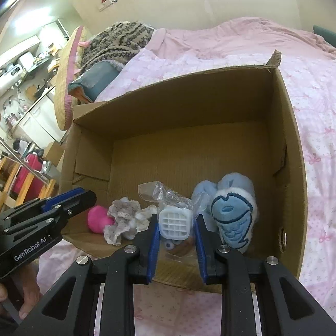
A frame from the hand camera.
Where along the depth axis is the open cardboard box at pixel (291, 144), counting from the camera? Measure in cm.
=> approx. 9.5 cm
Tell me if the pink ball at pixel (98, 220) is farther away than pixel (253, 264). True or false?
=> true
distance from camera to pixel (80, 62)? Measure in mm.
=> approx. 681 mm
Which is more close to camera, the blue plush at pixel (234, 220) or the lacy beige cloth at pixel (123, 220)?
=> the blue plush
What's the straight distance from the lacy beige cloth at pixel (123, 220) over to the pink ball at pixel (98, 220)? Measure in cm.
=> approx. 6.1 cm
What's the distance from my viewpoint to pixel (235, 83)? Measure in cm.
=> approx. 13.1 cm
